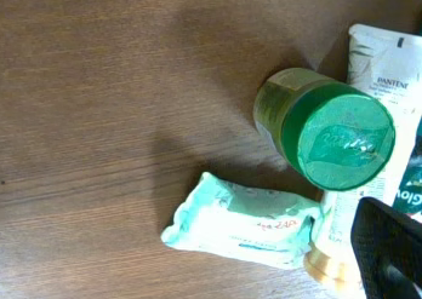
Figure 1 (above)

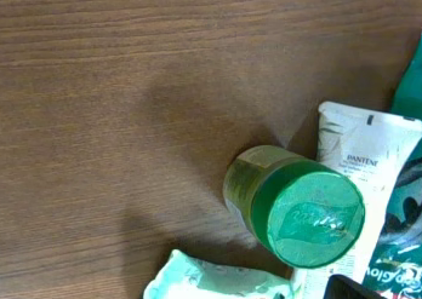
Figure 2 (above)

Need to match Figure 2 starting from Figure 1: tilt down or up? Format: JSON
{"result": "up"}

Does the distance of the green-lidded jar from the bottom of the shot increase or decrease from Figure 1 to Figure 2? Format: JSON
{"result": "decrease"}

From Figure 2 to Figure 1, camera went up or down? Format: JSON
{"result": "down"}

